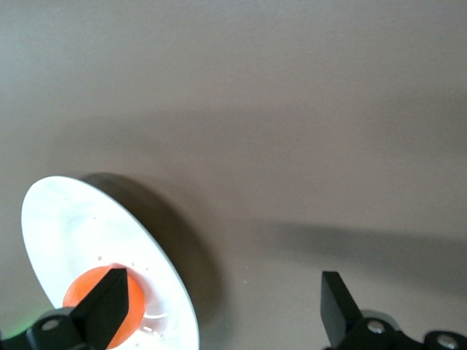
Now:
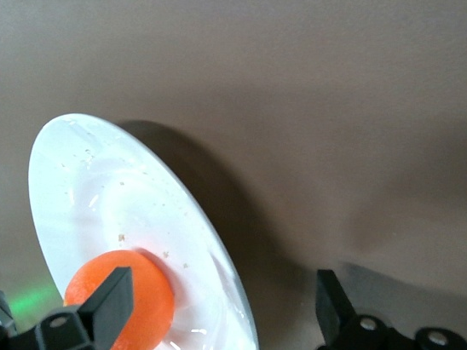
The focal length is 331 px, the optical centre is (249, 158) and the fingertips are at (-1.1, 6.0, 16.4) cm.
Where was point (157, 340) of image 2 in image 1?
[133, 328]
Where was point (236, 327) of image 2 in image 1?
[187, 307]
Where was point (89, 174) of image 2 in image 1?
[69, 214]
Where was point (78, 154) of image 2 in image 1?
[58, 202]
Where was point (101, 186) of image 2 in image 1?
[79, 222]
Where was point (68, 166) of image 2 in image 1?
[52, 211]
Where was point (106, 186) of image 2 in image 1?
[83, 221]
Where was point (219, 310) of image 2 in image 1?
[176, 297]
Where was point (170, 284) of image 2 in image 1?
[138, 284]
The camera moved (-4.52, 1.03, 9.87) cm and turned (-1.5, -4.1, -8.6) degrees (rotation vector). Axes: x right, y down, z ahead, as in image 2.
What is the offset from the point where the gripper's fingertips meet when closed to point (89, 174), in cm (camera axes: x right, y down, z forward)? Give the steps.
In image 1: (69, 214)
Lens distortion: small
With the camera's turn undone = (69, 214) rotated by (1.5, 4.1, 8.6) degrees = (94, 179)
Parallax in x = 94 - 89 = 5 px, too small to triangulate
Depth by eye: about 22.4 cm
Right of the camera = (x - centre x) * depth / focal length = (89 - 249) * 22.4 / 331 = -10.8 cm
Down from the camera = (y - centre y) * depth / focal length = (174 - 158) * 22.4 / 331 = 1.1 cm
From the fingertips = (right, down, depth) - fingertips = (-10.8, 1.1, 22.4) - (-1.1, 6.0, 16.4) = (-9.7, -4.9, 6.0) cm
Between the fingers? no
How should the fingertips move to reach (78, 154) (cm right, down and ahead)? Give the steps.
In image 1: (58, 202)
Lens distortion: small
With the camera's turn undone = (58, 202) rotated by (1.5, 4.1, 8.6) degrees = (85, 166)
Parallax in y = 166 - 154 = 12 px
Pixels from centre = 166 - 158 = 8 px
Depth = (focal length * move down - pixels from centre * move ahead) / parallax = (331 * 1.03 - 8 * 9.87) / 12 = (340.93 - 78.96) / 12 = 261.97 / 12 = 21.8 cm
Right of the camera = (x - centre x) * depth / focal length = (78 - 249) * 21.8 / 331 = -11.3 cm
Down from the camera = (y - centre y) * depth / focal length = (154 - 158) * 21.8 / 331 = -0.3 cm
From the fingertips = (right, down, depth) - fingertips = (-11.3, -0.3, 21.8) - (-1.1, 6.0, 16.4) = (-10.2, -6.3, 5.4) cm
Between the fingers? no
